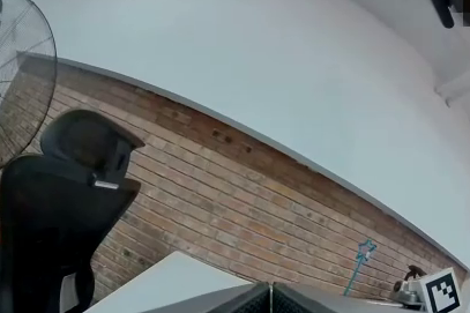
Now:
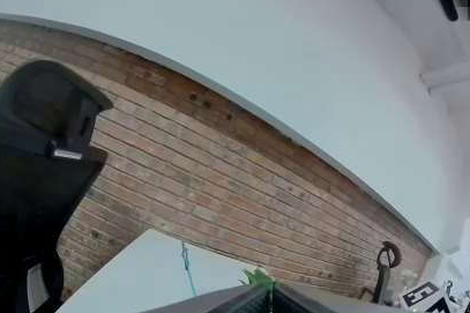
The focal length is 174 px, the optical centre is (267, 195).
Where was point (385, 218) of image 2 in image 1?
[412, 241]
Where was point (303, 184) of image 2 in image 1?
[322, 209]
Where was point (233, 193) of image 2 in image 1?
[253, 220]
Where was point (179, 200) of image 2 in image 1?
[204, 225]
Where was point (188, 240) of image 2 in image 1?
[211, 263]
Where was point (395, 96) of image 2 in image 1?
[411, 114]
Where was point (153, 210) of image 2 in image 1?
[179, 234]
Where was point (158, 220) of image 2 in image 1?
[184, 243]
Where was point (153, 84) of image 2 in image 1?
[180, 123]
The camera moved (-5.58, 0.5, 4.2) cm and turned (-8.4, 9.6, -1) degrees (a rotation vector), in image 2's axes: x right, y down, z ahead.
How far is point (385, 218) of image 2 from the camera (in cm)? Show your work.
In image 1: (412, 241)
Lens distortion: too large to triangulate
Depth by eye ≈ 130.1 cm
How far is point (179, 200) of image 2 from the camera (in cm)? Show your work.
In image 1: (204, 225)
Lens distortion: too large to triangulate
Depth by eye ≈ 74.1 cm
